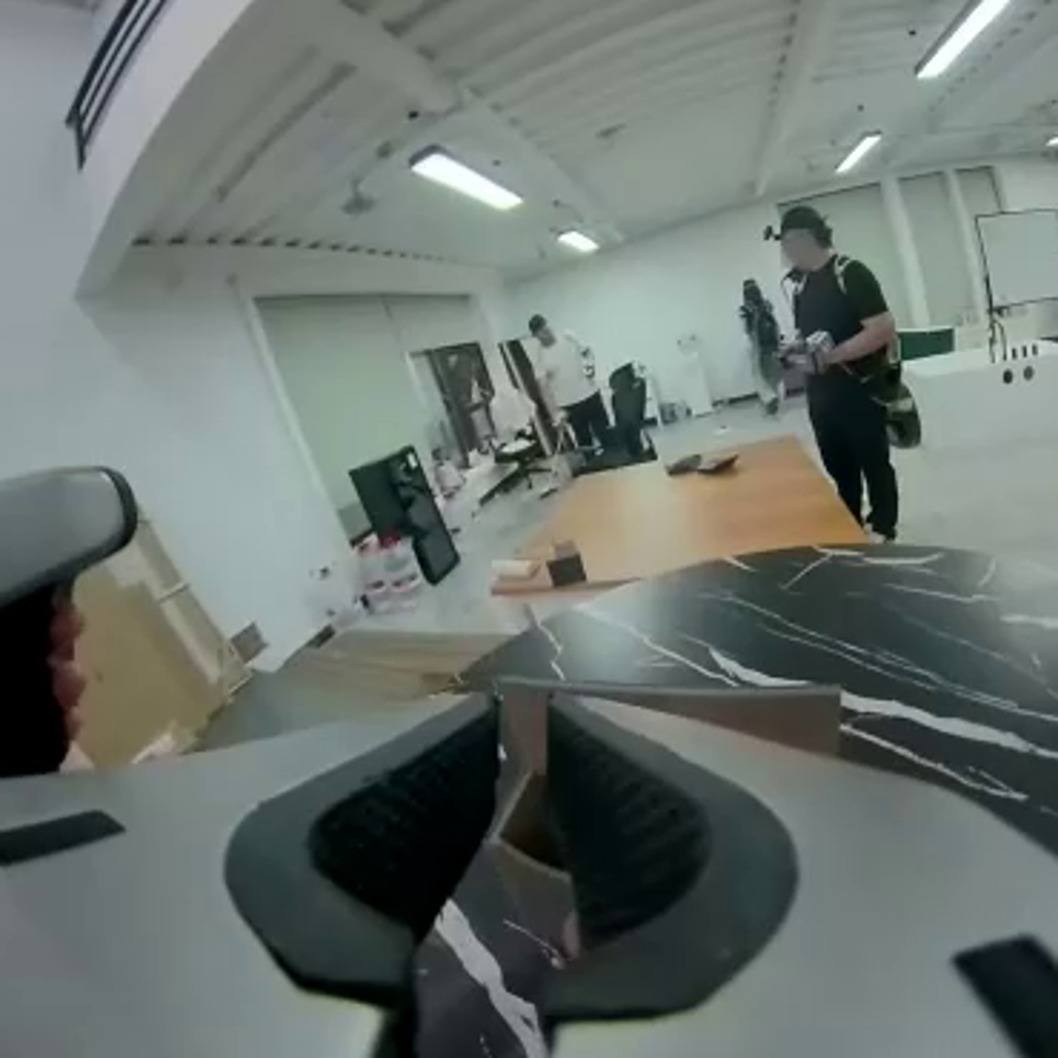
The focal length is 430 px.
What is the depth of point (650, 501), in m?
1.569
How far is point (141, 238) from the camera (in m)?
2.033
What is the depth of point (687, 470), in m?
1.728
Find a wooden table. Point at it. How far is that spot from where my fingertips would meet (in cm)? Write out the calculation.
Where the fingertips would meet: at (485, 682), depth: about 10.7 cm
Wooden table: at (704, 493), depth: about 147.4 cm
Ahead = object depth - fingertip depth = 147.4 - 10.7 = 136.7 cm
Right of the fingertips: about 69.7 cm
Down from the fingertips: about -0.1 cm
Total distance = sqrt(ahead^2 + right^2 + down^2) = sqrt(136.7^2 + 69.7^2 + (-0.1)^2) = 153.4 cm
